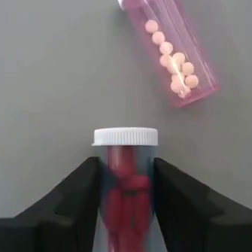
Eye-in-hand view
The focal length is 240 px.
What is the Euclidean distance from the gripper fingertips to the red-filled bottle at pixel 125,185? roughly 0.7 inches
